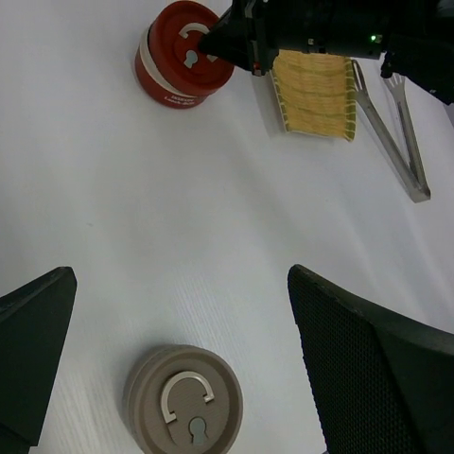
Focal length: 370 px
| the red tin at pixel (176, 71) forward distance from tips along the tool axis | 345 mm |
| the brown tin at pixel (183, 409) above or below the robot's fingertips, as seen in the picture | below |
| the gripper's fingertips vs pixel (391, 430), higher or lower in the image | higher |
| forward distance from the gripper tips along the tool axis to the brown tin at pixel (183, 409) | 14 mm |
